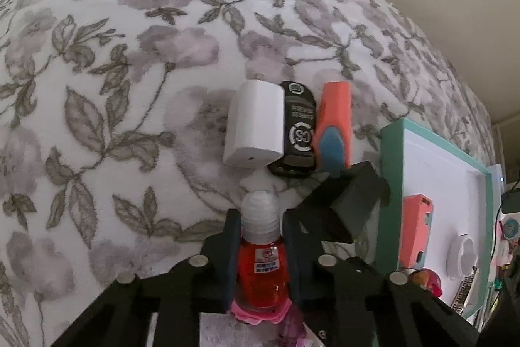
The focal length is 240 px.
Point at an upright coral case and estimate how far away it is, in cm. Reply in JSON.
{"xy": [333, 126], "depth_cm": 13.7}
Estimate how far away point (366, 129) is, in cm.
20.4
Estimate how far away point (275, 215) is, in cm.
11.3
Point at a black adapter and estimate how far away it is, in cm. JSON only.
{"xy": [352, 203], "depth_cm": 13.2}
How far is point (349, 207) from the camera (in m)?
0.130
